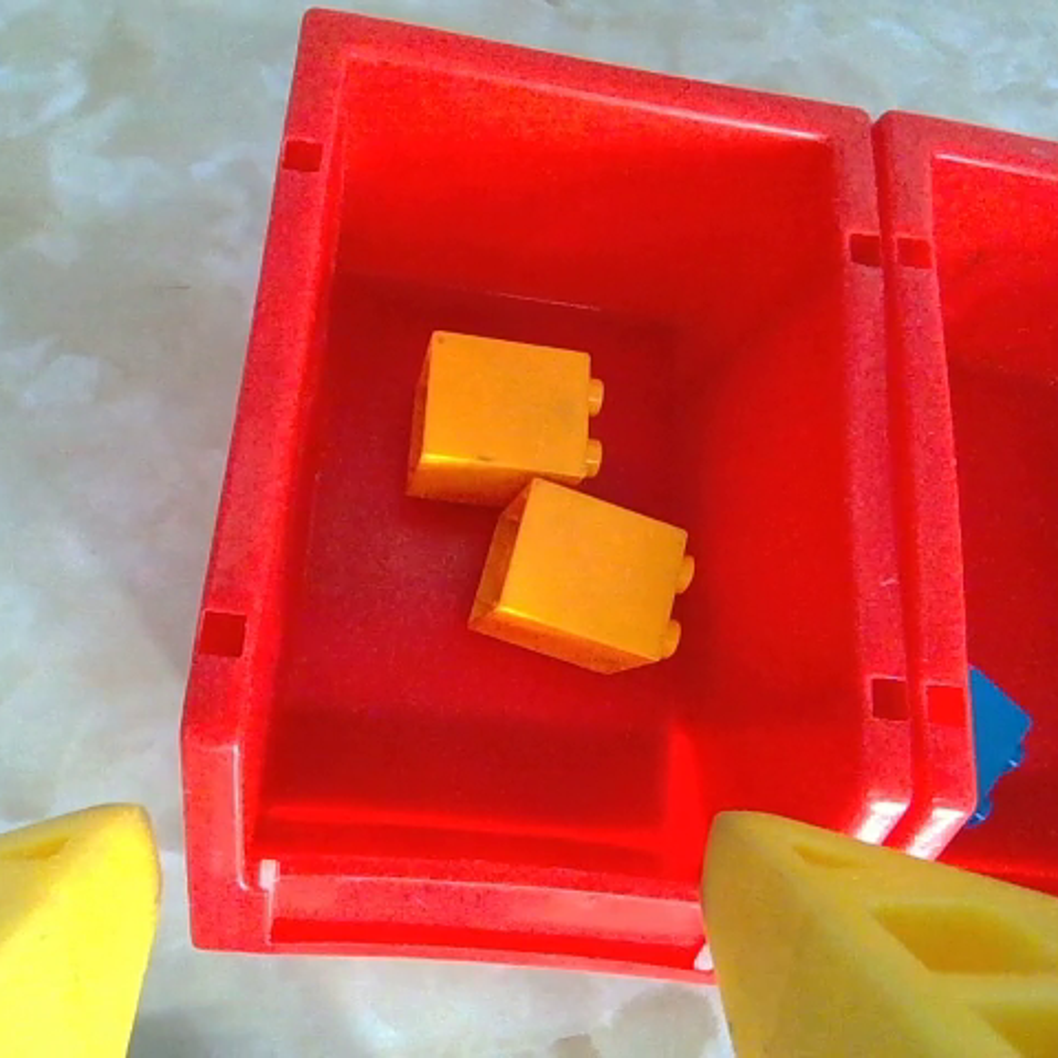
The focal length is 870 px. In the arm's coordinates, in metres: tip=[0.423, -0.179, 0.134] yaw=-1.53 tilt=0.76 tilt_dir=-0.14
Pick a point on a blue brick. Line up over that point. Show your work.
Blue brick: at (995, 746)
Where the gripper would land: (352, 824)
Error right in the image ≈ 0.142 m
Error up in the image ≈ 0.017 m
Image right, in the arm's axes = (cos(yaw), sin(yaw)) = (cos(-1.53), sin(-1.53)) = (0.041, -0.999)
Image up, in the arm's axes = (-sin(yaw), cos(yaw)) = (0.999, 0.041)
Move = error right * image right + error up * image up = 0.142 * (0.041, -0.999) + 0.017 * (0.999, 0.041) = (0.023, -0.141) m
Goal = tip + move = (0.423, -0.179) + (0.023, -0.141) = (0.446, -0.320) m
Distance to move = sqrt(0.023^2 + (-0.141)^2) = 0.143 m
Lined up before the move (within 0.02 m)? 0.143 >= 0.02, so no
